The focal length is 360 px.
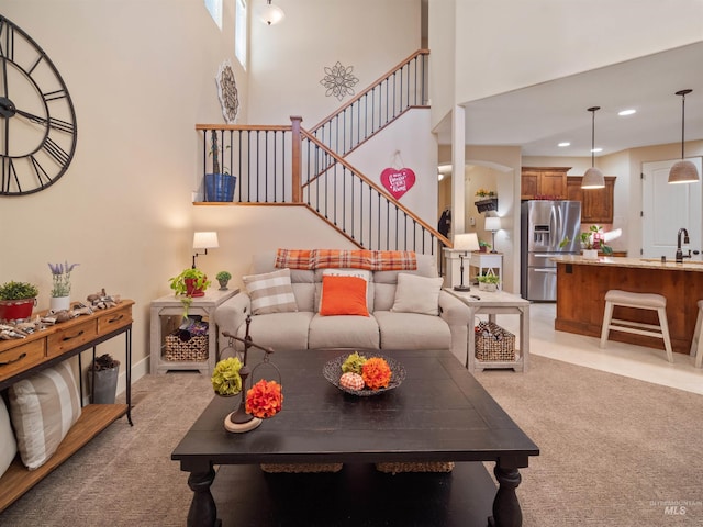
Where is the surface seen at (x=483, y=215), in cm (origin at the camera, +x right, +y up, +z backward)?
(285, 103, -777)

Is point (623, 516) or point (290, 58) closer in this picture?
point (623, 516)

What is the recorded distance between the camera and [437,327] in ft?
9.87

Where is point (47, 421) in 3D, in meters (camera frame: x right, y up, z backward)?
(-1.43, -0.74, -1.70)

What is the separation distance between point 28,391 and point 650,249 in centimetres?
839

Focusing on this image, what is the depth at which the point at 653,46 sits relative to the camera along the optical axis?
318 cm

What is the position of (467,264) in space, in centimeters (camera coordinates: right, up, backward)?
(131, -1, -409)

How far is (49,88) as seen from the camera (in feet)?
6.99

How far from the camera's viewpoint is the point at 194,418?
7.83ft

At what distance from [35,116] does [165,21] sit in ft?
6.68

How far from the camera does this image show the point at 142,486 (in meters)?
1.73

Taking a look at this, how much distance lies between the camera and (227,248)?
4.25 meters

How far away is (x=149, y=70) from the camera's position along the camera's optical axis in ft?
10.5

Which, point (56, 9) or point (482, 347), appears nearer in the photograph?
point (56, 9)

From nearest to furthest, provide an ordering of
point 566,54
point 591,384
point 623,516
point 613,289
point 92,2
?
point 623,516 → point 92,2 → point 591,384 → point 566,54 → point 613,289

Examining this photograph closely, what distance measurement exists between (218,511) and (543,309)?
6053 millimetres

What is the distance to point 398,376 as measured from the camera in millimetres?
1811

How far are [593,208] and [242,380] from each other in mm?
7611

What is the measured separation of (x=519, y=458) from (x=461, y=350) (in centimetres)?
193

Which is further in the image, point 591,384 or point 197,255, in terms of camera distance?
point 197,255

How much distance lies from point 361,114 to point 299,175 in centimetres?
293

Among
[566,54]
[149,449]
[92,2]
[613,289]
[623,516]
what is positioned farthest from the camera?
[613,289]

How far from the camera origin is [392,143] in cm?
570
